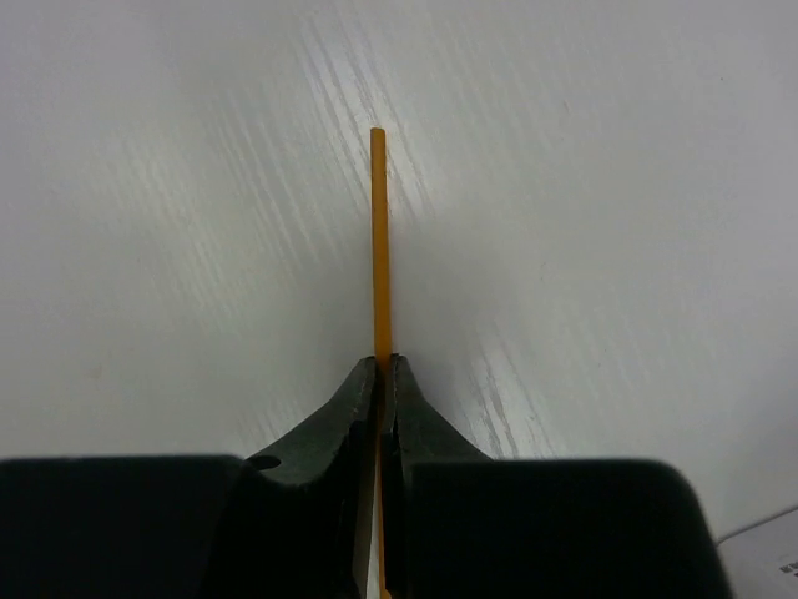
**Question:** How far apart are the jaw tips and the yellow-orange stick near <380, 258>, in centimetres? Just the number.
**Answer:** 3.2

